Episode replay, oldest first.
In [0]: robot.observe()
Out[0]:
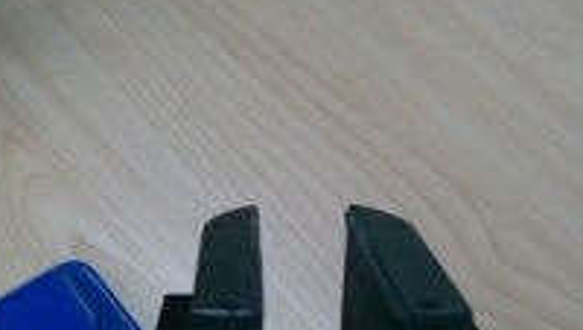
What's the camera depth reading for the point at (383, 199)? 25.1 cm
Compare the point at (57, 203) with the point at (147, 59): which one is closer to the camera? The point at (57, 203)
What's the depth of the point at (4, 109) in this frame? 28.7 cm
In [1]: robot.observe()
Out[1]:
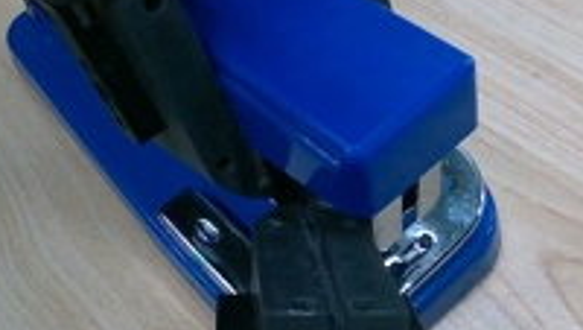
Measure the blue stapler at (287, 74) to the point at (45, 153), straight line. 9.6 cm
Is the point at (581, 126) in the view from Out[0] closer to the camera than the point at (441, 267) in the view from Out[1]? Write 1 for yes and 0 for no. 0
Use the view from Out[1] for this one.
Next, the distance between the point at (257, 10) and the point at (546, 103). 8.7 cm
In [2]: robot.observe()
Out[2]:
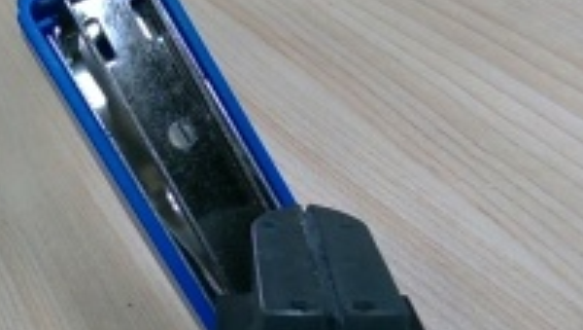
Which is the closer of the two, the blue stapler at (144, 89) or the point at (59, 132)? The blue stapler at (144, 89)
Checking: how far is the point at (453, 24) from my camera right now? 26.5 cm
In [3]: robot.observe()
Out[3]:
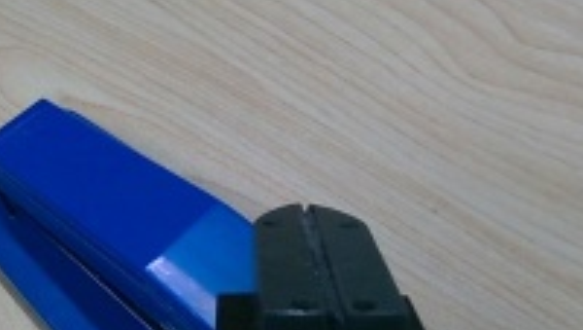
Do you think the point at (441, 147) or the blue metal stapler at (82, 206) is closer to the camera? The blue metal stapler at (82, 206)
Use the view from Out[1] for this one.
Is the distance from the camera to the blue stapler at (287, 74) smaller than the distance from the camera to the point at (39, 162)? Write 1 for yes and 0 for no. 1
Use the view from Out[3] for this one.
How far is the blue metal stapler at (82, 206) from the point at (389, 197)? 8.5 cm
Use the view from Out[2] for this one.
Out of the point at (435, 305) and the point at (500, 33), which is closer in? The point at (435, 305)
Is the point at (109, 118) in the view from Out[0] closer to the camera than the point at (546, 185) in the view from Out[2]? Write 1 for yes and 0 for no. 0
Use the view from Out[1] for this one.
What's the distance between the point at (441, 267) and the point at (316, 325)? 6.5 cm
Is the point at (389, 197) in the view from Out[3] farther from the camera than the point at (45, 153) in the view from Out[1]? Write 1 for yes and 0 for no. 1
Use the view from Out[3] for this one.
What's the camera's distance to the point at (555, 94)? 20.7 cm
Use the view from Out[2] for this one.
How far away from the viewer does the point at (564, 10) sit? 26.4 cm
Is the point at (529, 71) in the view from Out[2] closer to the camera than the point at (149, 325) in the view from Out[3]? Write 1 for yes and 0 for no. 0
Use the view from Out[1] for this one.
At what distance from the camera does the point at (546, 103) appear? 15.5 cm
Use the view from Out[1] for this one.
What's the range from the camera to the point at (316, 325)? 6.1 cm
